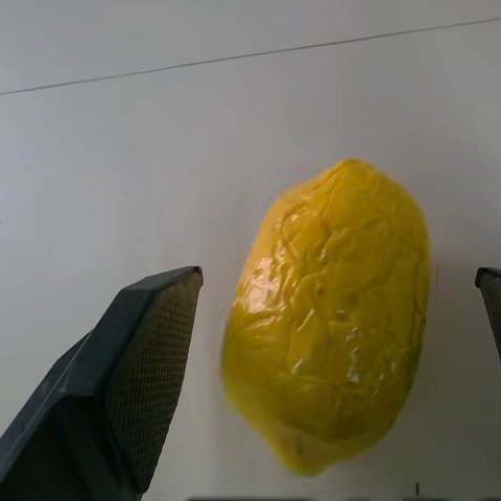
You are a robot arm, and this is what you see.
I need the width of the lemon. About 4.3 centimetres across.
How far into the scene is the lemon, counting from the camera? I'd say 8.3 centimetres.
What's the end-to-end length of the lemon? Around 7.3 centimetres, longest side.
